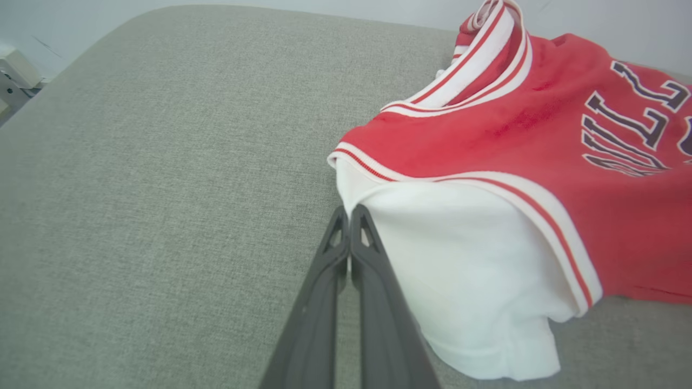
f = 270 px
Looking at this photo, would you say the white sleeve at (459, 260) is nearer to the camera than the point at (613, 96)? yep
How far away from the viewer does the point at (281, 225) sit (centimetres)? That's 15.5 cm.
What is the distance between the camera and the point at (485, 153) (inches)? Estimated at 6.5 in.
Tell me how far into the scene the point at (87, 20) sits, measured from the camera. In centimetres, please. Roughly 50.2 cm from the viewpoint.
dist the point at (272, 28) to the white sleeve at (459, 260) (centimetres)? I get 29.8 cm.
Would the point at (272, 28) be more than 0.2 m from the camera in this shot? yep
